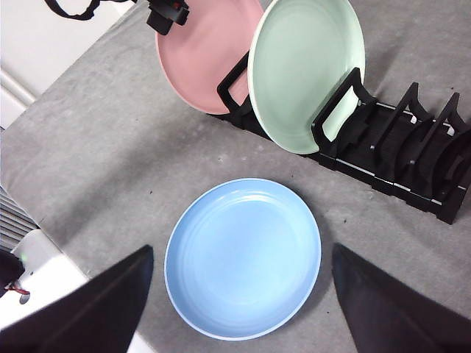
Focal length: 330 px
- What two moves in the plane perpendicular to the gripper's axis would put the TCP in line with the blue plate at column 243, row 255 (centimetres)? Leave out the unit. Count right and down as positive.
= +0.2, +17.3
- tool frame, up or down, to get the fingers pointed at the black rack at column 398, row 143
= down
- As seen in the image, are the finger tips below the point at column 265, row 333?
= No
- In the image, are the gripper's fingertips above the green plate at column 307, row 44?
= No
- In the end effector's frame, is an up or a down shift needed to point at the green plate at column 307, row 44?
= up
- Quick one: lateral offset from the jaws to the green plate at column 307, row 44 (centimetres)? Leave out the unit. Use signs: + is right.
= +8.3
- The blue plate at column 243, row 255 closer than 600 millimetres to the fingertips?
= Yes
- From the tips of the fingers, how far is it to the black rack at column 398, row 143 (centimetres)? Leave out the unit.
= 35.5
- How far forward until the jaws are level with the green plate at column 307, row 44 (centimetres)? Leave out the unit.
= 34.1
